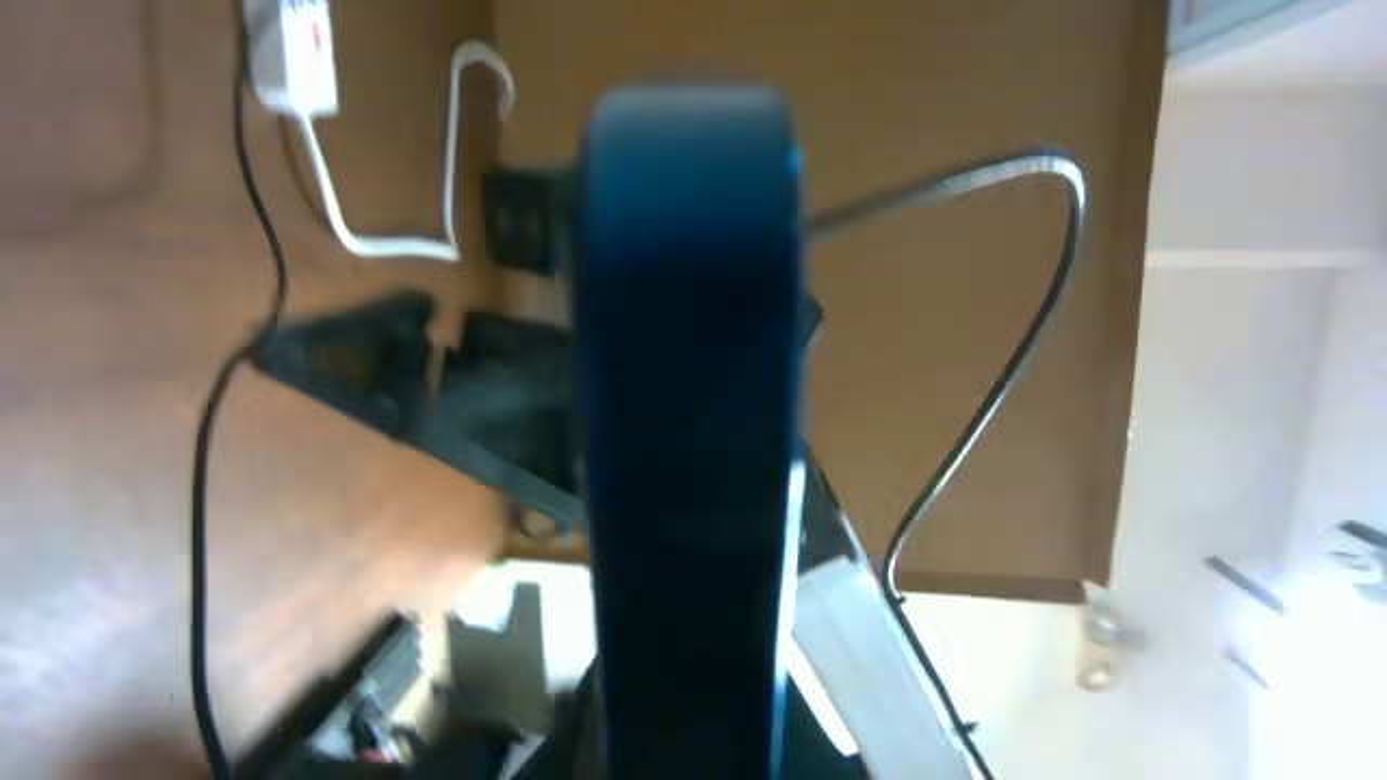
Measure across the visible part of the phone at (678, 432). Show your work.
Real span ≈ 1.6 cm
Opposite edges: (590, 432), (798, 432)
Span in pixels = 798 - 590 = 208 px
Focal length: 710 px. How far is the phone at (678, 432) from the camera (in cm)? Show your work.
Depth = focal length · real span / span in pixels = 710 · 1.6 / 208 = 5.5 cm
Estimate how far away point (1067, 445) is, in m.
0.879
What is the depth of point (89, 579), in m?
0.337
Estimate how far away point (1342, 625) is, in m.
2.147
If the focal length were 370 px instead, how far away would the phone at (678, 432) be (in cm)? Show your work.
Depth = focal length · real span / span in pixels = 370 · 1.6 / 208 = 2.8 cm
